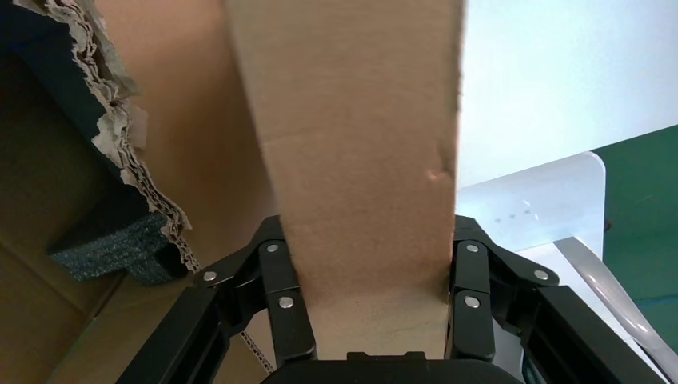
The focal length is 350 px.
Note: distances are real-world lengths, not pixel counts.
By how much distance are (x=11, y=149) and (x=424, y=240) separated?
45.4 cm

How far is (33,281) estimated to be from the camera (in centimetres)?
36.2

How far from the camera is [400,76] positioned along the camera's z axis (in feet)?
0.293

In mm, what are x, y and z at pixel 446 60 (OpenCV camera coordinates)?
(27, -34, 87)

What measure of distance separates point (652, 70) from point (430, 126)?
353 mm

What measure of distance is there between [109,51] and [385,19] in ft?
0.353

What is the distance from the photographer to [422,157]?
0.100 meters

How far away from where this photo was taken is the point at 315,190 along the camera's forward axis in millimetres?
105

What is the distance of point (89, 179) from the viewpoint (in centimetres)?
44.1

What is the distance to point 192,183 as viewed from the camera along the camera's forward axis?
0.177 meters

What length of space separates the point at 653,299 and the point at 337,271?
7.476ft

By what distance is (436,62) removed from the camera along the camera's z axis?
0.087 m

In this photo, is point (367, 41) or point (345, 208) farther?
point (345, 208)

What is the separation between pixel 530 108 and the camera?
33.4cm

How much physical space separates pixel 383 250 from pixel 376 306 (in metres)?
0.026

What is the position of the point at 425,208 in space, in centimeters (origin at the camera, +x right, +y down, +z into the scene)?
(2.7, 0.4, 10.8)

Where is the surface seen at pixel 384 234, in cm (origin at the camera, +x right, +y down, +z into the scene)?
(1.4, 1.2, 11.3)

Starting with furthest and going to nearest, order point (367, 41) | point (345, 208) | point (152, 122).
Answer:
point (152, 122) > point (345, 208) > point (367, 41)

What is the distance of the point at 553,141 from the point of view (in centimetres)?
35.2

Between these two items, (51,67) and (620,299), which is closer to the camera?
(51,67)

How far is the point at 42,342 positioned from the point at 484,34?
52.3 cm

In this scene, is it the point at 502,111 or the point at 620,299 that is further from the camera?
the point at 620,299

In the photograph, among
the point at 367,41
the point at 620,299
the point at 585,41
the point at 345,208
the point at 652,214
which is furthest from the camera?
the point at 652,214
